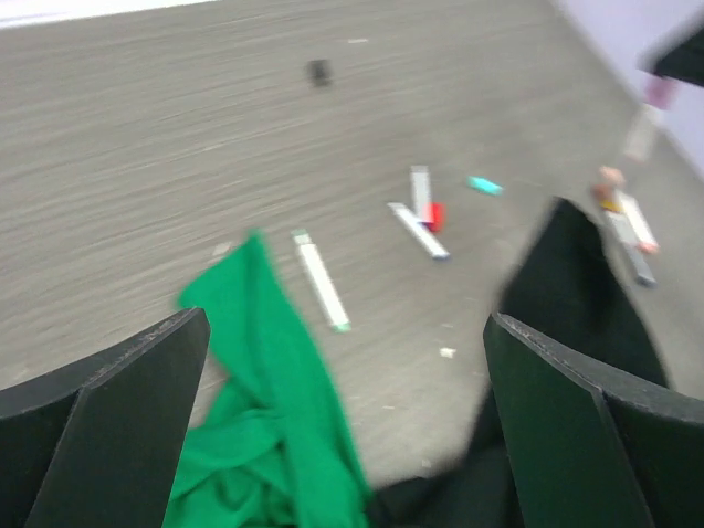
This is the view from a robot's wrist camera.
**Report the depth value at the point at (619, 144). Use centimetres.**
66.1 cm.

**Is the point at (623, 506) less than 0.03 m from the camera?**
No.

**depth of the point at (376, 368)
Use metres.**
0.441 m.

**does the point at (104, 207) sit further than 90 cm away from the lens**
No.

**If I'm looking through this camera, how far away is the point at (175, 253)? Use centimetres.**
43.9 cm.

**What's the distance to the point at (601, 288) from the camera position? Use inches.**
20.3 in.

